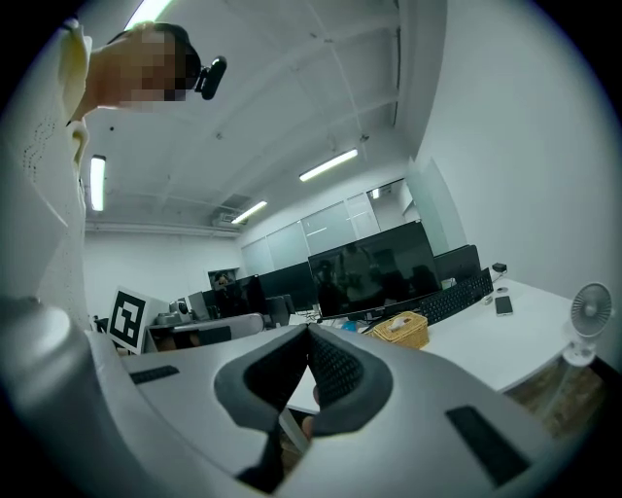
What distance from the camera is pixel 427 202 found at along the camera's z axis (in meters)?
2.173

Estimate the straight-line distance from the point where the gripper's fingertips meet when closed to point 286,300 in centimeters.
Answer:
99.2

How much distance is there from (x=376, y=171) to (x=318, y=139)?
141.5 cm

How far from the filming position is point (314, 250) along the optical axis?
345.0 centimetres

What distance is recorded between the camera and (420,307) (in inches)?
20.37

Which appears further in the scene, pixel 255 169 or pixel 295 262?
pixel 295 262

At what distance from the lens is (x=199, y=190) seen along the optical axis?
105.02 inches

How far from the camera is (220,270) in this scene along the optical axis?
3.818m

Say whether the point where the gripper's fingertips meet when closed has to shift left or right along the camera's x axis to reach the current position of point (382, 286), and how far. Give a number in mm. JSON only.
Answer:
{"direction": "right", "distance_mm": 348}

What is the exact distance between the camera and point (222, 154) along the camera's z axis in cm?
212.4

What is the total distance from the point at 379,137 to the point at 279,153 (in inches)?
90.73

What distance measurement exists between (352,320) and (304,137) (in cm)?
298.1

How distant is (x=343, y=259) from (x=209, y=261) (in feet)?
13.579

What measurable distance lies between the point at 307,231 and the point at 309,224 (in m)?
0.170

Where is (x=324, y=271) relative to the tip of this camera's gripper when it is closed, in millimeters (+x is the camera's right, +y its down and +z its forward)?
(79, 60, 670)

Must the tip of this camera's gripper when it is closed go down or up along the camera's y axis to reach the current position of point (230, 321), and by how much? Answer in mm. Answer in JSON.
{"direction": "down", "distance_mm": 26}

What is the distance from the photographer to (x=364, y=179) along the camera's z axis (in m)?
2.920

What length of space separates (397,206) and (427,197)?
82.3 cm

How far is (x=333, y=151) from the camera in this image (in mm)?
2741

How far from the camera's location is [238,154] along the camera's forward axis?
7.518 ft

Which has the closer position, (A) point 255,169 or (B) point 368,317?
(B) point 368,317

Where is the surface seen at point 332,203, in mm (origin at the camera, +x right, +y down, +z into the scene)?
(508, -1075, 3229)

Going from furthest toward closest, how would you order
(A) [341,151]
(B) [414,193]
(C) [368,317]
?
(A) [341,151]
(B) [414,193]
(C) [368,317]

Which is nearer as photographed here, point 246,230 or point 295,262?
point 295,262

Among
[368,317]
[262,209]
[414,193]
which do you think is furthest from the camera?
[262,209]

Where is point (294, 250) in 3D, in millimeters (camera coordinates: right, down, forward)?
(-392, -8, 3633)

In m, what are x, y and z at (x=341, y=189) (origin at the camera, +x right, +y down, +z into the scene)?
(0.703, -1.399, 3.135)
